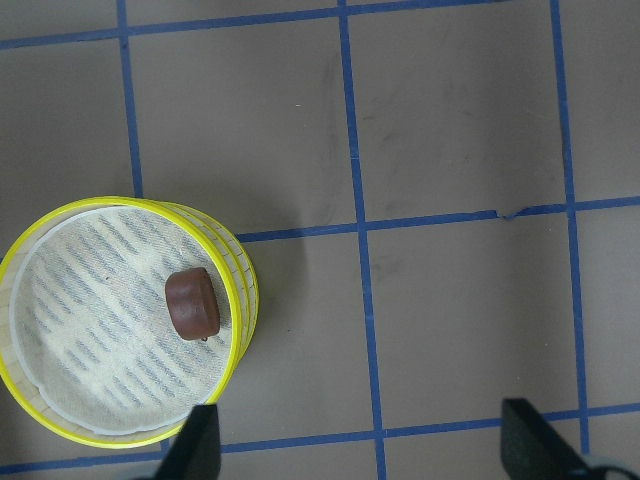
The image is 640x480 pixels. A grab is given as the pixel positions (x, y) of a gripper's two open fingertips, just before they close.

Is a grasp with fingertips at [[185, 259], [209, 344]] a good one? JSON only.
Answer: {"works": true}

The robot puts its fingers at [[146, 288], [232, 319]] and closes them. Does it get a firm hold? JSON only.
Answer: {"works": false, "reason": "blocked"}

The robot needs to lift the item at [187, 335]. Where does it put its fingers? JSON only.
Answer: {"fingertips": [[186, 260], [205, 344]]}

